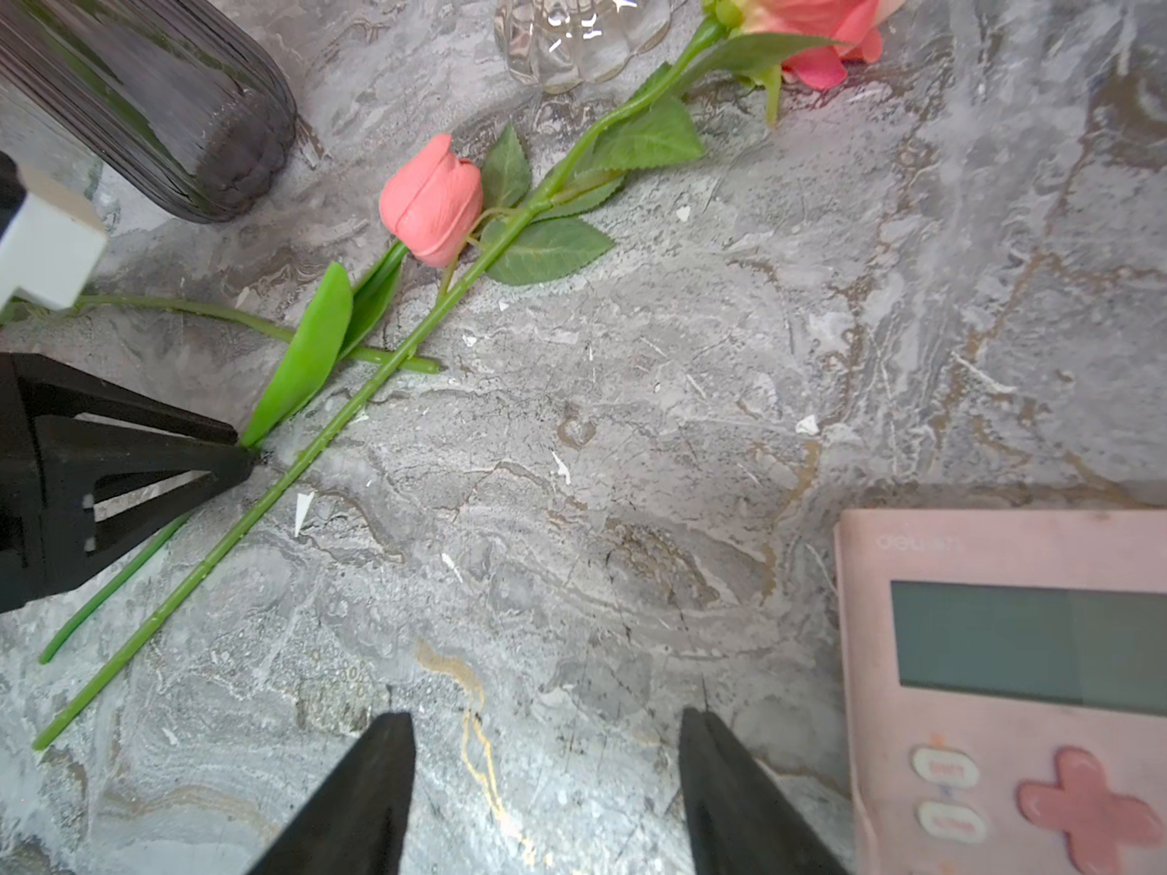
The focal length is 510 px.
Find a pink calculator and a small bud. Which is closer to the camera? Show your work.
Pink calculator: at (1072, 709), depth ~ 11.1 cm
Small bud: at (433, 200), depth ~ 20.4 cm
Depths: 11.1 < 20.4
Answer: pink calculator
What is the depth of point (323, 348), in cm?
21.6
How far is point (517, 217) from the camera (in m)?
0.205
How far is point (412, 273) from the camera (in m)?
0.243
